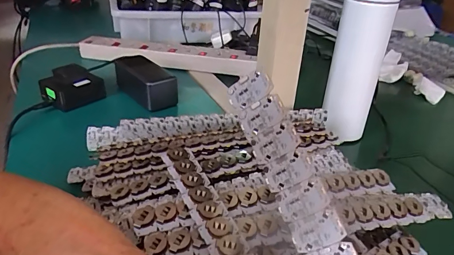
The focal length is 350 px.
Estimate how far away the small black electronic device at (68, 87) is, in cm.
54.9
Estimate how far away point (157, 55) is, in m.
0.680
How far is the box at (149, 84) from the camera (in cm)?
57.6
